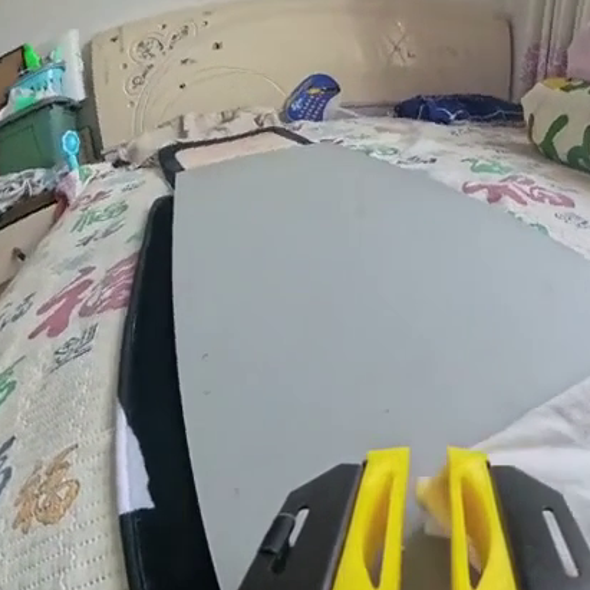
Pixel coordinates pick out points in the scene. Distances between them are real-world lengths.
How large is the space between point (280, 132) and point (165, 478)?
1840 mm

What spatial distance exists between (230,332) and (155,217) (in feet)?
2.168

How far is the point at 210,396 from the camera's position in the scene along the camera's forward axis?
0.379 m

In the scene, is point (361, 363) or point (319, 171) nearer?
point (361, 363)

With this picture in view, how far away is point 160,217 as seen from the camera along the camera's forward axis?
3.301ft

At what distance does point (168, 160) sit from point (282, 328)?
157.9cm

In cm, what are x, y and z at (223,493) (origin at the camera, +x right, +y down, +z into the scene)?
(-6.0, 14.0, 28.0)

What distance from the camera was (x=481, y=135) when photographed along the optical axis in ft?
5.851

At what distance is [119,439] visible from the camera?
35.8cm

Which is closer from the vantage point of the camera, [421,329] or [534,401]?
[534,401]

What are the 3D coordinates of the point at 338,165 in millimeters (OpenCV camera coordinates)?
(104, -373, 1181)

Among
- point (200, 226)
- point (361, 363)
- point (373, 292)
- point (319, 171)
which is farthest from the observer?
point (319, 171)

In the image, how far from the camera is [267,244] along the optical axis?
0.686 metres

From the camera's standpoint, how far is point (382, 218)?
728 millimetres

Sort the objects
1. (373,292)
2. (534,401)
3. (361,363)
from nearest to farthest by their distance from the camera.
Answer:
(534,401), (361,363), (373,292)

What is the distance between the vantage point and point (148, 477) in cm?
31.3

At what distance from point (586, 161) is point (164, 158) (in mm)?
1682

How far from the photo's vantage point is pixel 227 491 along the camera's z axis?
280 millimetres

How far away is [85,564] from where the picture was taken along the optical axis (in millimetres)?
260

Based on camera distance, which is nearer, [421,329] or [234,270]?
[421,329]

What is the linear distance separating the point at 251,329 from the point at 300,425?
16.7 centimetres

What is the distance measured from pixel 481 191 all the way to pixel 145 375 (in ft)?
2.620

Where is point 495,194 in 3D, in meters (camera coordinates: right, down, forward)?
(0.431, -0.255, 0.860)
